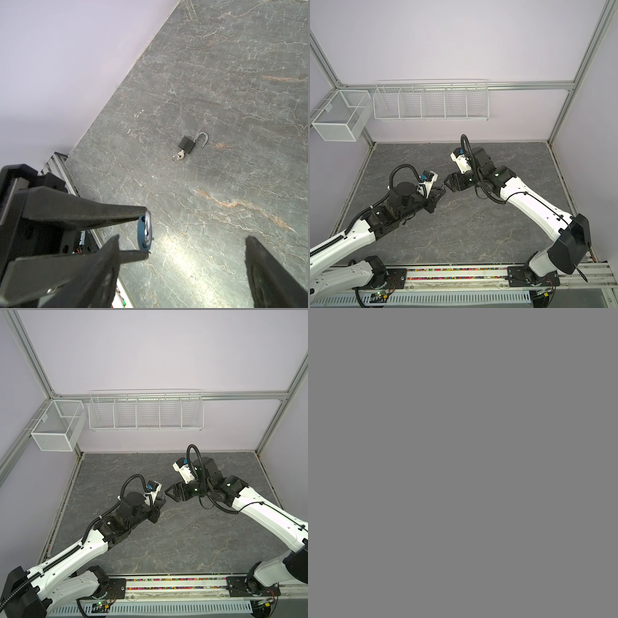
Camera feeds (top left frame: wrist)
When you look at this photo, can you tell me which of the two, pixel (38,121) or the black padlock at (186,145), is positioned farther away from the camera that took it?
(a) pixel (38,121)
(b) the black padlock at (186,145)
(a)
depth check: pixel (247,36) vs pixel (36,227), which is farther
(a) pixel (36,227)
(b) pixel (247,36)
(b)
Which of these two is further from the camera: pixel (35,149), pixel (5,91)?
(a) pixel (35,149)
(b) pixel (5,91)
(a)
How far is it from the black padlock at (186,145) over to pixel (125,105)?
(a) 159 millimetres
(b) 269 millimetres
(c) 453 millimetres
(b)
